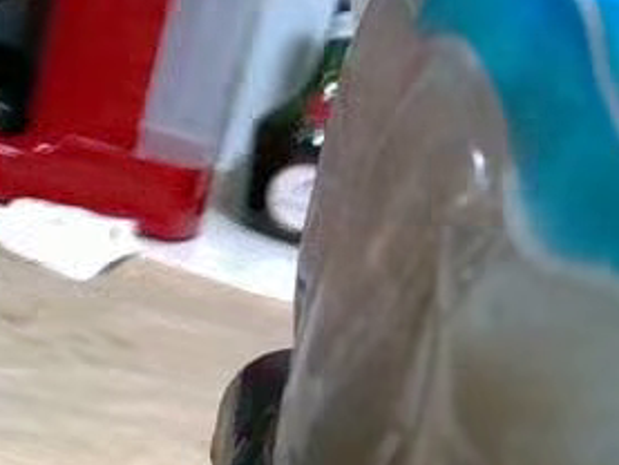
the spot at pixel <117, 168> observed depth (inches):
22
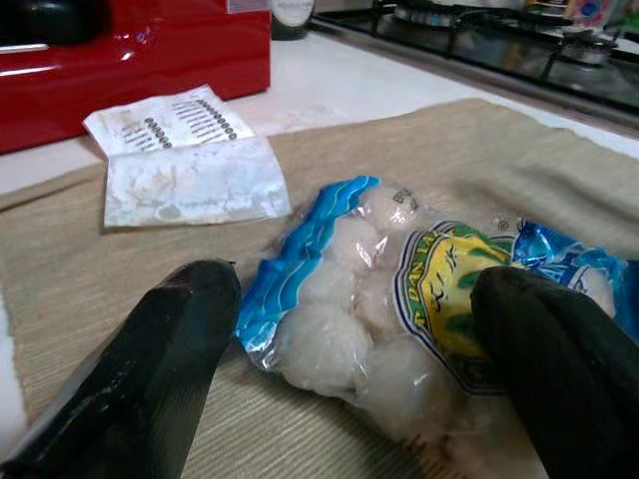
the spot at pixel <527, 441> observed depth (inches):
3
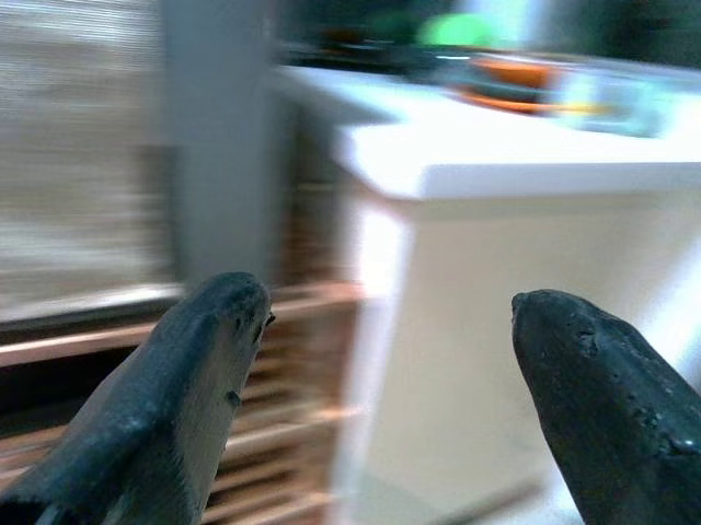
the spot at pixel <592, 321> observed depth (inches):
3
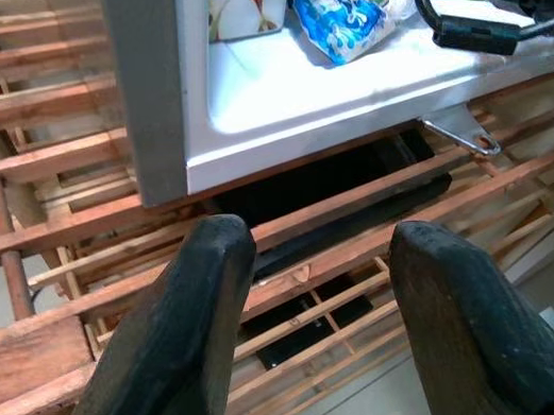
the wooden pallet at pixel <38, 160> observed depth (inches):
9
